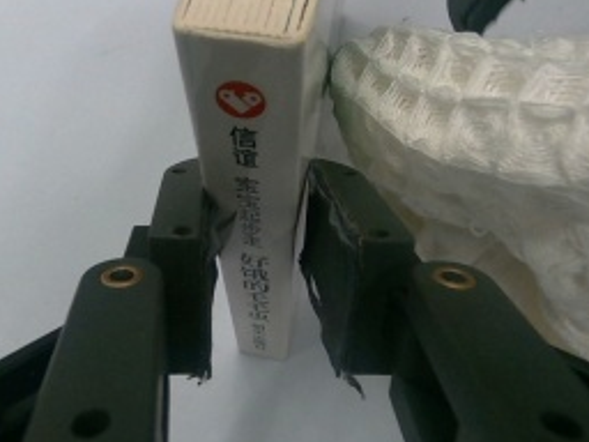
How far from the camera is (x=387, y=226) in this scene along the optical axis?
0.085m

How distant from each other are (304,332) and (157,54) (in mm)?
152

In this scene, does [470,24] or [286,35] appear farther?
[470,24]

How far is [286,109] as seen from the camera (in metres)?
0.072

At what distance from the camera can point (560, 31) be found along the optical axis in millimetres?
255

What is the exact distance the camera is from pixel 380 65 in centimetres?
10.5

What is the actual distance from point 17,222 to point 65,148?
0.127 feet

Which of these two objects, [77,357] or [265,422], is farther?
[265,422]

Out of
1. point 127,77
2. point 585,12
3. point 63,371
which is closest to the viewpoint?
point 63,371

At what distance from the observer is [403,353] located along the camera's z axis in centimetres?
8.2

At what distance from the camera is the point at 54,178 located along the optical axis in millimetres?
197

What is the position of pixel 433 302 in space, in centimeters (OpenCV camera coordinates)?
(1.9, 1.1, 7.4)

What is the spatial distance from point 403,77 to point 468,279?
4.3cm

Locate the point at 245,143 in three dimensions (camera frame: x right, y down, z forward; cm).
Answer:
(-0.8, -1.2, 7.8)

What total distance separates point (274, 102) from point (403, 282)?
3.6cm

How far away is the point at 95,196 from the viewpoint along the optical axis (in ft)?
0.634

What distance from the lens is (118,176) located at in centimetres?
19.9

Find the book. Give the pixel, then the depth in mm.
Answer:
(263, 107), 72 mm
